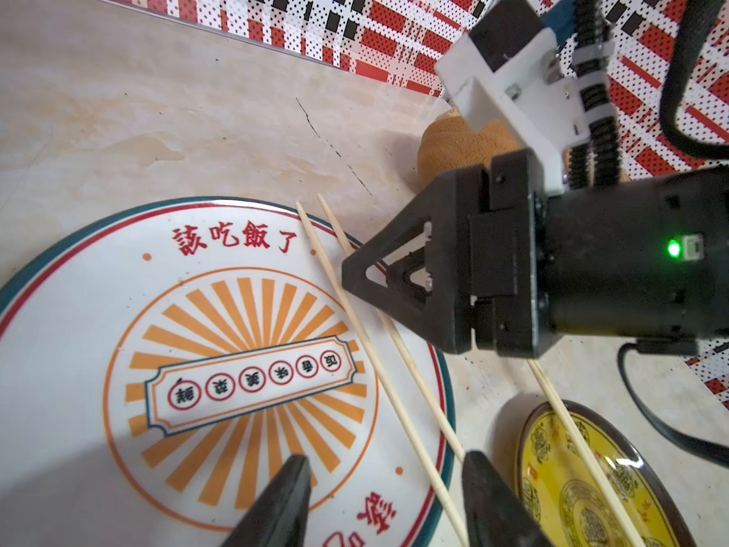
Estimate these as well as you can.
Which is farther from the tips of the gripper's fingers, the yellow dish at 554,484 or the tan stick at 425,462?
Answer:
The yellow dish.
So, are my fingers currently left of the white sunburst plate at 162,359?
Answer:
No.
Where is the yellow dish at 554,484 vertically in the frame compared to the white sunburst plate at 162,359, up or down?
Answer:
Down.
